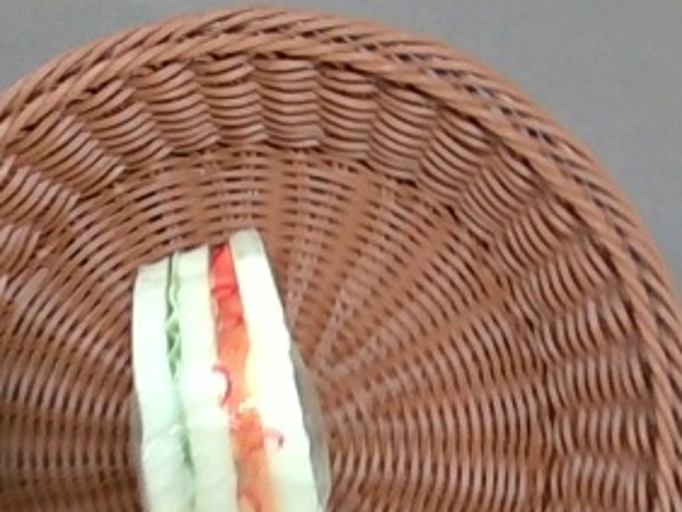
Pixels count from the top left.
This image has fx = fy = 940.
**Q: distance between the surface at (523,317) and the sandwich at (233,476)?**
~14.9cm

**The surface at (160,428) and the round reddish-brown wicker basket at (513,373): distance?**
~14.6cm

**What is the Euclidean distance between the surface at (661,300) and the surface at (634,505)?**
~7.0cm

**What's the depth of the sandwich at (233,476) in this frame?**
~24.9cm

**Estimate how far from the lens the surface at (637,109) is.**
~37.6cm

